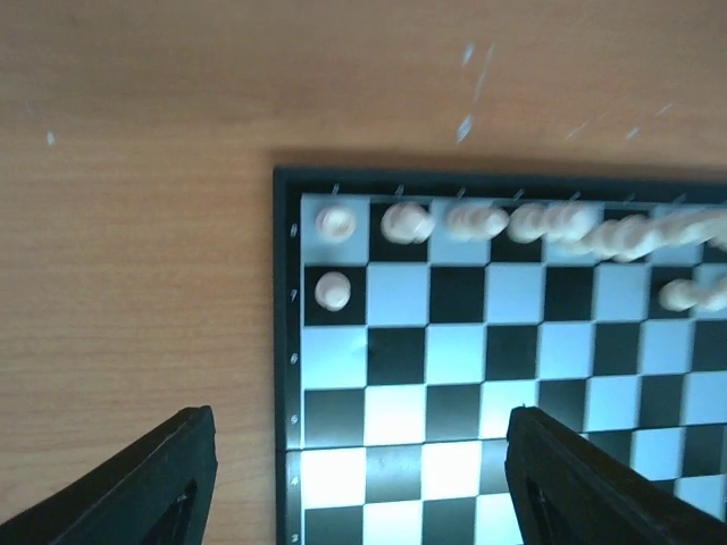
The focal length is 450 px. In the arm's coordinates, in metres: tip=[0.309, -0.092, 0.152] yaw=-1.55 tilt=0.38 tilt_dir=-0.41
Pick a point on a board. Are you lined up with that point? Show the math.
Board: at (400, 385)
Going straight down, the gripper lands at: (321, 321)
Offset right in the picture ≈ 0.040 m
Offset up in the picture ≈ -0.035 m
Picture right, in the arm's axes = (cos(yaw), sin(yaw)) = (cos(-1.55), sin(-1.55)) = (0.021, -1.000)
Picture up, in the arm's axes = (-sin(yaw), cos(yaw)) = (1.000, 0.021)
Move = offset right × picture right + offset up × picture up = 0.040 × (0.021, -1.000) + (-0.035) × (1.000, 0.021) = (-0.034, -0.041) m
Target = tip + move = (0.309, -0.092) + (-0.034, -0.041) = (0.275, -0.133) m
Distance to move = √((-0.034)² + (-0.041)²) = 0.053 m
Lined up (within 0.02 m)? 0.053 ≥ 0.02, so no
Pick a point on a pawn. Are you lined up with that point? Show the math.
Pawn: at (334, 286)
Going straight down, the gripper lands at: (321, 321)
Offset right in the picture ≈ 0.006 m
Offset up in the picture ≈ 0.018 m
Picture right, in the arm's axes = (cos(yaw), sin(yaw)) = (cos(-1.55), sin(-1.55)) = (0.021, -1.000)
Picture up, in the arm's axes = (-sin(yaw), cos(yaw)) = (1.000, 0.021)
Move = offset right × picture right + offset up × picture up = 0.006 × (0.021, -1.000) + 0.018 × (1.000, 0.021) = (0.018, -0.006) m
Target = tip + move = (0.309, -0.092) + (0.018, -0.006) = (0.327, -0.098) m
Distance to move = √(0.018² + (-0.006)²) = 0.019 m
Lined up (within 0.02 m)? 0.019 < 0.02, so yes
